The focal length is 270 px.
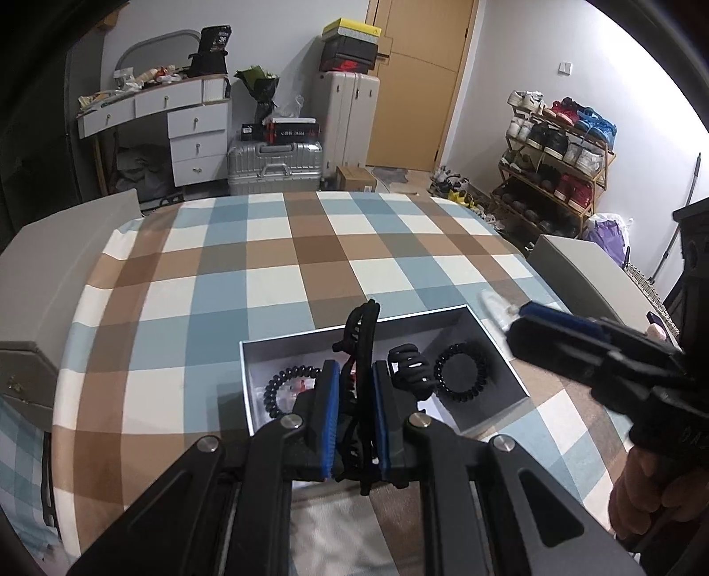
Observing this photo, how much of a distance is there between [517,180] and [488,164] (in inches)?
16.81

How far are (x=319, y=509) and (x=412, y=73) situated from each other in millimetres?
2387

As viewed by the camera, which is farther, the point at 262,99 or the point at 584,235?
the point at 262,99

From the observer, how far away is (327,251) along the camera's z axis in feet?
1.16

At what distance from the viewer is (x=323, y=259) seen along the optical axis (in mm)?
339

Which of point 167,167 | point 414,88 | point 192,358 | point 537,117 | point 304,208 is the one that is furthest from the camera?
point 414,88

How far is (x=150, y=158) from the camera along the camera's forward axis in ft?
3.78

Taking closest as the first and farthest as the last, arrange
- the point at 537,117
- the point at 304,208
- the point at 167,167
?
the point at 304,208, the point at 537,117, the point at 167,167

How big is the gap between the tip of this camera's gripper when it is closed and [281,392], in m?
0.08

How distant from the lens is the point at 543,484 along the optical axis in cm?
4.7

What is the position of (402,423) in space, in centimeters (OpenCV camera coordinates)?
(1.4, 3.7, 7.8)

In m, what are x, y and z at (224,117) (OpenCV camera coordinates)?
(-0.689, -0.978, 1.068)

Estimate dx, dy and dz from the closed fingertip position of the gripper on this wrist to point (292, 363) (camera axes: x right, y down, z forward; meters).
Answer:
(-0.045, 0.009, 0.061)

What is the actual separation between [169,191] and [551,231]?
7.244 feet

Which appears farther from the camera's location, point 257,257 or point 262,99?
point 262,99

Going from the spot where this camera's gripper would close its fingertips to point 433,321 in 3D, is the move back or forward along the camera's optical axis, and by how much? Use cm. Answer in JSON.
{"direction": "forward", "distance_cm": 8.6}

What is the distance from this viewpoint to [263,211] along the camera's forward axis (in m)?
0.41

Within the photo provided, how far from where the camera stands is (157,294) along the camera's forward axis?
25.4 cm

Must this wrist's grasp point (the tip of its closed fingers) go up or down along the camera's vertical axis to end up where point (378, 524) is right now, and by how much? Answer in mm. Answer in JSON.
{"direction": "down", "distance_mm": 118}

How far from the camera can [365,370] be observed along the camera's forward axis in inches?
4.53

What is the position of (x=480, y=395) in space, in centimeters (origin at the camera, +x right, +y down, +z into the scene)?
(10.5, 7.8, 20.2)

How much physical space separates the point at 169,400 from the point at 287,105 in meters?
1.65

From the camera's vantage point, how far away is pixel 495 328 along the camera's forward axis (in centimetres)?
29.7

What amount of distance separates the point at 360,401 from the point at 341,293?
0.660ft

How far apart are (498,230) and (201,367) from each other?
1626 millimetres

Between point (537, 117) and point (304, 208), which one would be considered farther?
point (537, 117)

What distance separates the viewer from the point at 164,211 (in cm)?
37.3
